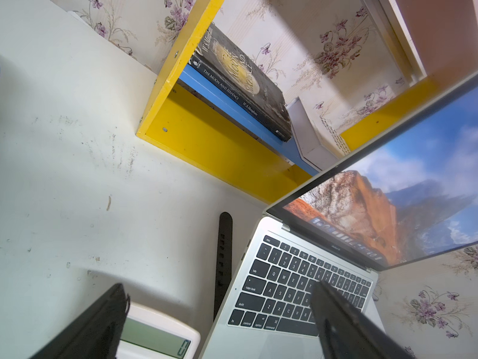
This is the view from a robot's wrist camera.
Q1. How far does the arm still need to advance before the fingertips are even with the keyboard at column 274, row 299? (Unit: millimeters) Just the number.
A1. 92

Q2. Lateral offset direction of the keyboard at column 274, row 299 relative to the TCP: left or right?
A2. right

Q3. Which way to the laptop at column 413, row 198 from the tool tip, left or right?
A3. right

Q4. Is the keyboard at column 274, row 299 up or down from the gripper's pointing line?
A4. down

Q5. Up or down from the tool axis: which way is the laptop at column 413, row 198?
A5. down

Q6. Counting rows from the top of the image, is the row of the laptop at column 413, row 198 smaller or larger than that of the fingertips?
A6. smaller

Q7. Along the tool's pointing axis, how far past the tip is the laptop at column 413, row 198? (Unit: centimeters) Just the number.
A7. 11.5

